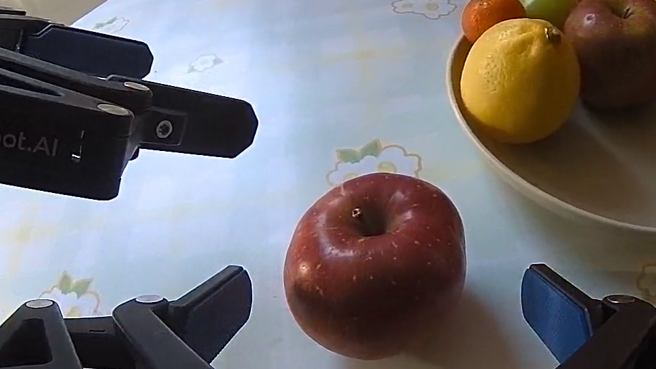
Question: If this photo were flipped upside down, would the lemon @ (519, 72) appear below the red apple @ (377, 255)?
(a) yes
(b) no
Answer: a

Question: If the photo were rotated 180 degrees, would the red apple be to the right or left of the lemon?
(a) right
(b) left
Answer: a

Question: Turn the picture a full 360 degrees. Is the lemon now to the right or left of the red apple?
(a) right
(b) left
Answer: a

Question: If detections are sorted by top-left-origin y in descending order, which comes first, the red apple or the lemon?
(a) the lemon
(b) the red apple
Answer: b

